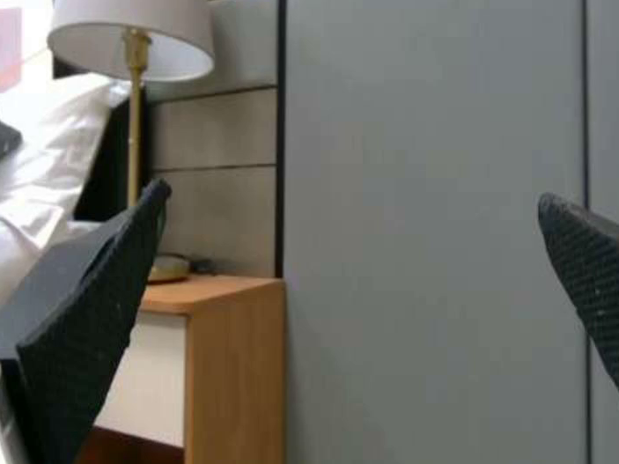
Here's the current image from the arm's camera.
Measured from the camera, the spot at (163,52) is 98.3 cm away.
The spot at (445,116) appears at a camera distance of 77.4 cm.
The estimated depth of the spot at (534,36) from the camera is 71.4 cm.
The distance from the camera to the spot at (359,144) is 84.7 cm.
Of the spot at (483,289) and the spot at (241,152), the one in front from the camera's view is the spot at (483,289).
In camera coordinates, the spot at (381,232) has a depth of 82.4 cm.
